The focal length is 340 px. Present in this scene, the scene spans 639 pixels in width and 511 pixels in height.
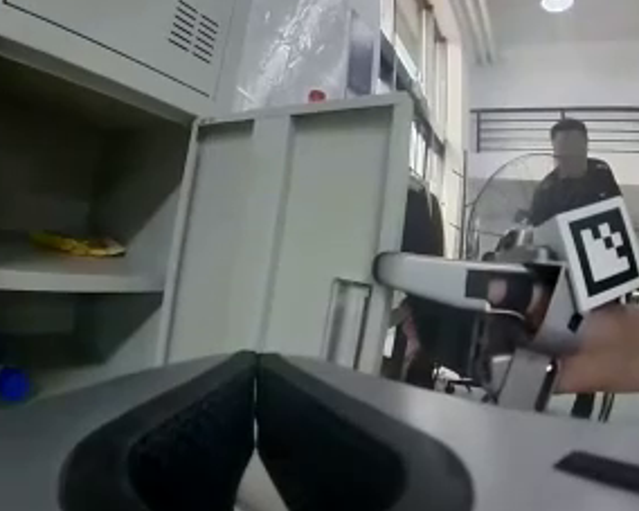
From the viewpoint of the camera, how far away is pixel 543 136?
204.65 inches

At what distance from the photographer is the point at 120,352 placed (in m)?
0.512

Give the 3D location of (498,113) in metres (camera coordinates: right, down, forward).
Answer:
(3.239, -2.359, 5.498)

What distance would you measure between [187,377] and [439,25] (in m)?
6.257

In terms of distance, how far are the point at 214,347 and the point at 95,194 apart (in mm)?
461

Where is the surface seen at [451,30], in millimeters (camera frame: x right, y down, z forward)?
(2312, -3550, 4784)

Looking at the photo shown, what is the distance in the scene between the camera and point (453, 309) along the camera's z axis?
10.98 inches

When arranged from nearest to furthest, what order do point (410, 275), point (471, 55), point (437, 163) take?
point (410, 275) → point (437, 163) → point (471, 55)

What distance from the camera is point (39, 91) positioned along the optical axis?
29.8 centimetres

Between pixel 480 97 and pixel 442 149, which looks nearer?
pixel 442 149

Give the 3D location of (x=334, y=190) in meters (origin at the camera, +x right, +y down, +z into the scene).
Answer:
(0.014, -0.058, 0.304)

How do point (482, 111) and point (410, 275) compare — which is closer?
point (410, 275)

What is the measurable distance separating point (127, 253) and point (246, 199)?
12.06 inches

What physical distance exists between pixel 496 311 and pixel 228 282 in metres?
0.252

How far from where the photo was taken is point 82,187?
570 millimetres

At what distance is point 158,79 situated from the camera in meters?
0.307

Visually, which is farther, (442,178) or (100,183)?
(442,178)

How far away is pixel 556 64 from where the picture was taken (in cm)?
483.0

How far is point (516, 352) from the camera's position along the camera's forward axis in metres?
0.228

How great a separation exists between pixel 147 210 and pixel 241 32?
312mm

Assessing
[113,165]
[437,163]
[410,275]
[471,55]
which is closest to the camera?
[410,275]

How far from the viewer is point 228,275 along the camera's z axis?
0.359 m

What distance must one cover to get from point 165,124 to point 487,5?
6238mm
